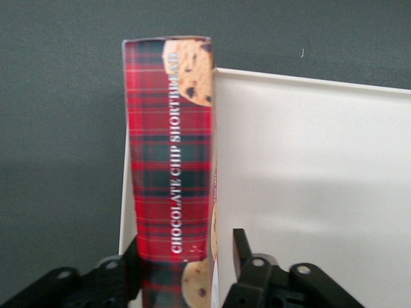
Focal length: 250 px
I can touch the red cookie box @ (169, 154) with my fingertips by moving 0.4 cm left, 6.3 cm up and 5.0 cm back.
